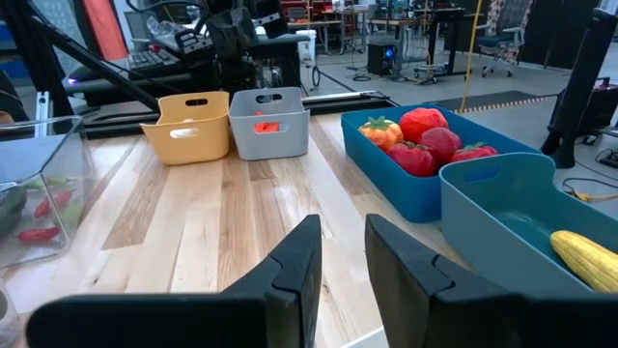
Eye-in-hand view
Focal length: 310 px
Per the wrist feed, pointing the jaws at the fruit at (591, 260) needs a move down.
Horizontally, the fruit at (591, 260) is offset from the gripper to the right.
Right now, the red chili at (40, 235) is 39.0 cm from the gripper tips.
